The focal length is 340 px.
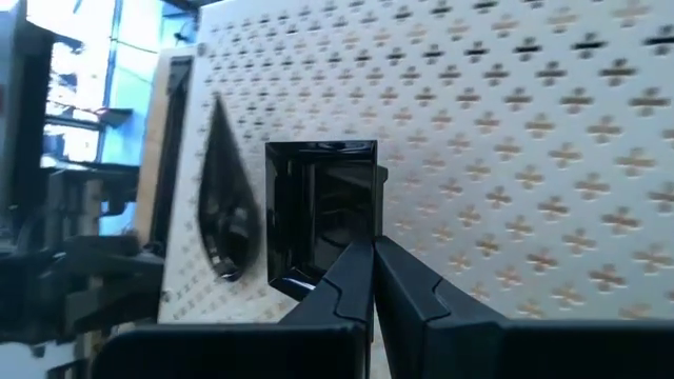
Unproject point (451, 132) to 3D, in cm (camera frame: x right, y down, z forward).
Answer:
(3.7, -1.9, 11.5)

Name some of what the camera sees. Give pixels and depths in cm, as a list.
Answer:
- teardrop plate (228, 205): 17.3 cm
- small black square plate (315, 205): 12.9 cm

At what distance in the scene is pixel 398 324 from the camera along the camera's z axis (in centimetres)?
7.4

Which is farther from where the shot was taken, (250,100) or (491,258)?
(250,100)

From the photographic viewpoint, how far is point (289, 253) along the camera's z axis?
13.1cm

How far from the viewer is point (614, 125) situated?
0.292 ft

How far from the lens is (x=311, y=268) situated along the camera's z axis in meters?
0.131

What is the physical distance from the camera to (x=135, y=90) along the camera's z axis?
267.4cm

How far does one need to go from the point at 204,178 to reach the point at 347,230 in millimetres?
94

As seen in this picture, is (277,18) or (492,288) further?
(277,18)

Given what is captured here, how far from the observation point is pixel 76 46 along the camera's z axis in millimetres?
2529

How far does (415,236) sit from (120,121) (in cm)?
329.5

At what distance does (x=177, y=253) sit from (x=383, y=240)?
0.176 m

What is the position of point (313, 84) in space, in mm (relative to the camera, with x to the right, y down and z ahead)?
(-14, -47, 154)

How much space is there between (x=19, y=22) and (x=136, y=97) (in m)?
2.229

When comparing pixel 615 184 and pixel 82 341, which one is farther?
pixel 82 341

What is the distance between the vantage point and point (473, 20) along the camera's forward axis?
0.367 feet

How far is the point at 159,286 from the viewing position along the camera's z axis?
256 mm
